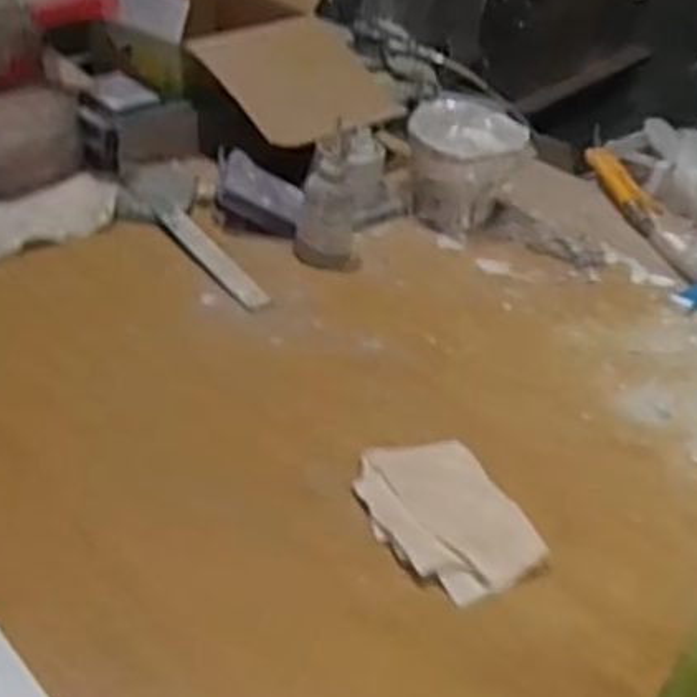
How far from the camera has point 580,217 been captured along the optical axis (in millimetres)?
1266

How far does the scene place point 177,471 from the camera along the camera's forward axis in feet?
2.50

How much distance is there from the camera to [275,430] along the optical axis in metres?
0.83

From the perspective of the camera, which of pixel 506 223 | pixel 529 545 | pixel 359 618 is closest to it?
pixel 359 618

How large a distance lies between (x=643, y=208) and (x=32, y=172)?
0.76 metres

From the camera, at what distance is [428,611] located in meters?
0.71

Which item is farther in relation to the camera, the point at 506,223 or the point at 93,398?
the point at 506,223

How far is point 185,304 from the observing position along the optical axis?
38.97 inches

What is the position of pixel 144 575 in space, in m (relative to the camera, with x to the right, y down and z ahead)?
(-0.145, 0.161, 0.665)

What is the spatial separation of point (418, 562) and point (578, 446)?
22.6cm

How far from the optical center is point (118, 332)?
92.9 cm

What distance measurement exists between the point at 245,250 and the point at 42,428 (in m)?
0.40

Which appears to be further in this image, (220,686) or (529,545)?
(529,545)

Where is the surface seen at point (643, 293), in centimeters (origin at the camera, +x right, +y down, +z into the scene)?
(33.1, -6.0, 113.0)

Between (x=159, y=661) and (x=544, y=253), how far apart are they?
0.74m

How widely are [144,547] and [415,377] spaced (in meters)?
0.34

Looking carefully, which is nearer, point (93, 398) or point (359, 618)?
point (359, 618)

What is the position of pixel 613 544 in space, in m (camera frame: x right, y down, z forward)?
(0.213, 0.159, 0.789)

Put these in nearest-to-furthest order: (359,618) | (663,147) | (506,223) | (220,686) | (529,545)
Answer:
(220,686), (359,618), (529,545), (506,223), (663,147)

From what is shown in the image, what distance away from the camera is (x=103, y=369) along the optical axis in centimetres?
86.4

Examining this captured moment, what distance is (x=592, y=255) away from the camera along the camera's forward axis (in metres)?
1.19

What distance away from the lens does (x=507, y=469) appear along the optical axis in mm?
842

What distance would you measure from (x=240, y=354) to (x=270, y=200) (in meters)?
0.27
